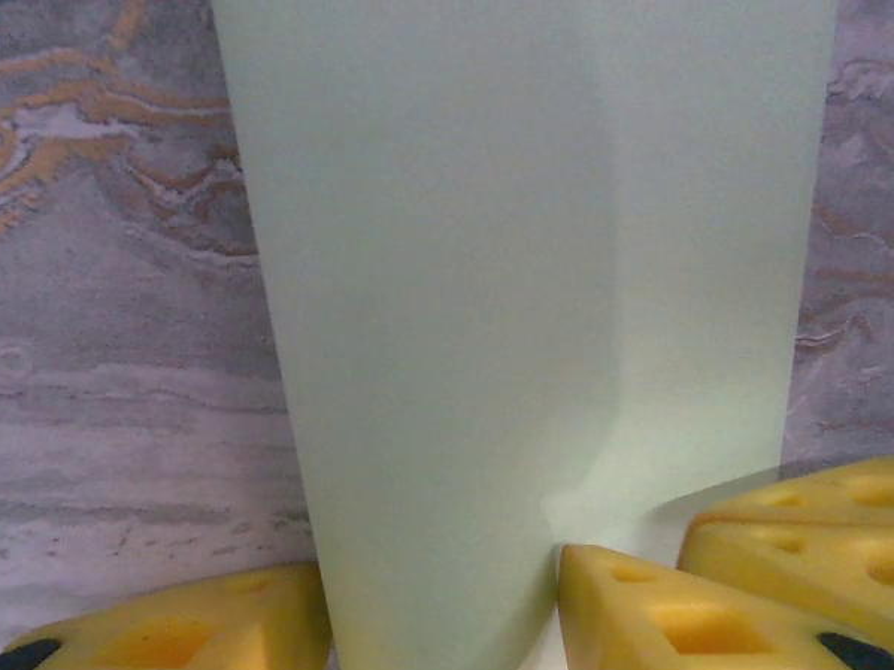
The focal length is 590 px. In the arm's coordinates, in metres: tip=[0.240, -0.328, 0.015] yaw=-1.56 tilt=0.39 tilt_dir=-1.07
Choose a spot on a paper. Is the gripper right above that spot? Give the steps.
Paper: pixel (536, 269)
Spot straight below the gripper: (431, 579)
Gap right in the image: about 0.014 m
Gap up in the image: about 0.049 m
Image right, in the arm's axes = (cos(yaw), sin(yaw)) = (cos(-1.56), sin(-1.56)) = (0.011, -1.000)
Image up, in the arm's axes = (-sin(yaw), cos(yaw)) = (1.000, 0.011)
Move = gap right * image right + gap up * image up = 0.014 * (0.011, -1.000) + 0.049 * (1.000, 0.011) = (0.049, -0.013) m
Target = tip + move = (0.240, -0.328) + (0.049, -0.013) = (0.289, -0.341) m
Length of the move = sqrt(0.049^2 + (-0.013)^2) = 0.051 m
Lined up (within 0.02 m)? 0.051 >= 0.02, so no
